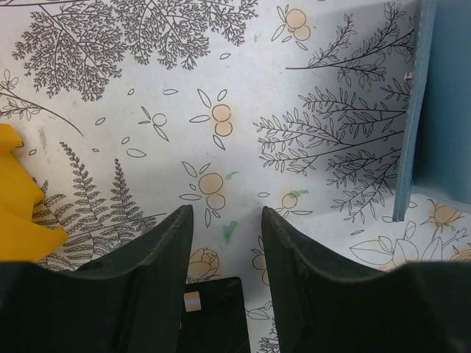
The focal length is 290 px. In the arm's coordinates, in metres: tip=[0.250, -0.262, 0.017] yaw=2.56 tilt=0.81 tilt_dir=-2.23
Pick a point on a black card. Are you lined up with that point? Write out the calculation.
Black card: at (213, 327)
Where the gripper would land if lowered vertically: (225, 212)
Offset right in the image ≈ -0.005 m
Offset up in the image ≈ -0.065 m
Image right, in the arm's axes = (cos(yaw), sin(yaw)) = (cos(2.56), sin(2.56)) = (-0.836, 0.549)
Image up, in the arm's axes = (-sin(yaw), cos(yaw)) = (-0.549, -0.836)
Move = offset right · image right + offset up · image up = -0.005 · (-0.836, 0.549) + (-0.065) · (-0.549, -0.836) = (0.040, 0.052) m
Target = tip + move = (0.250, -0.262) + (0.040, 0.052) = (0.290, -0.210) m
Distance to move = √(0.040² + 0.052²) = 0.066 m
Lined up (within 0.02 m)? 0.066 ≥ 0.02, so no
